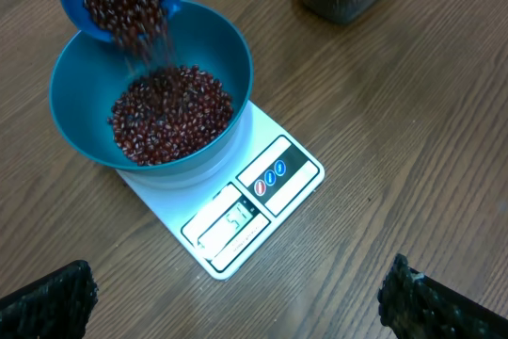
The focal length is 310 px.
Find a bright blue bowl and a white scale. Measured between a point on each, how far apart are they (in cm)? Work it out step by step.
Bright blue bowl: at (95, 72), depth ≈ 29.0 cm
White scale: at (222, 203), depth ≈ 29.3 cm
Offset across the image ≈ 17.5 cm
Depth offset = 29.3 − 29.0 = 0.3 cm
Total distance = √(offset across the image² + depth offset²) = √(17.5² + 0.3²) = 17.5 cm
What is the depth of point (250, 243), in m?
0.284
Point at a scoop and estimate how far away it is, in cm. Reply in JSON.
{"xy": [78, 14], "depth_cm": 21.6}
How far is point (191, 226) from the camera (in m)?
0.286
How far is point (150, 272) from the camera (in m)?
0.291
